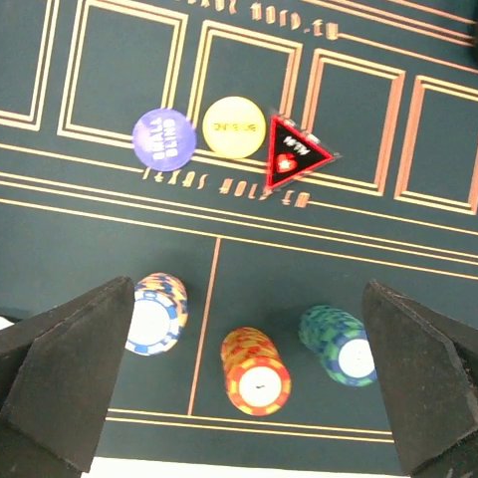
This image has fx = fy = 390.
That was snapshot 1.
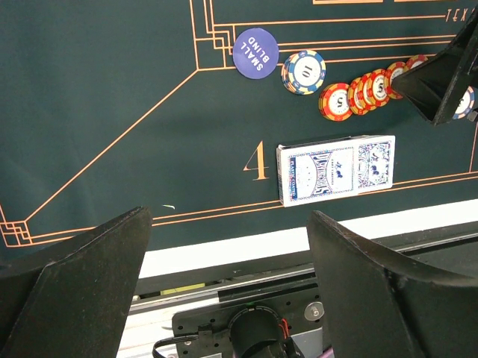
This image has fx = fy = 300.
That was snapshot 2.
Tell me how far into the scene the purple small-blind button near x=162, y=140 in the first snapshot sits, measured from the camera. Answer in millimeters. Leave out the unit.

301

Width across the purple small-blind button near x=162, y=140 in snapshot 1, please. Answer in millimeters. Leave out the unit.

49

